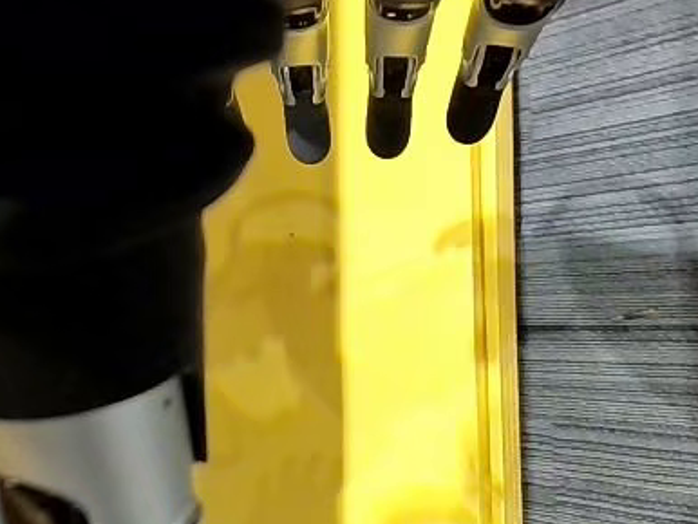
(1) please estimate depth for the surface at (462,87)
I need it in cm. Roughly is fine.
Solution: It's roughly 14 centimeters from the lens.
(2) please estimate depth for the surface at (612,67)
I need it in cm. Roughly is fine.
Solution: It's roughly 54 centimeters from the lens.
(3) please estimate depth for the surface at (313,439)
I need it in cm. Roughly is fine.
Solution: It's roughly 49 centimeters from the lens.
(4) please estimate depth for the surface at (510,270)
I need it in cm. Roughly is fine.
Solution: It's roughly 47 centimeters from the lens.
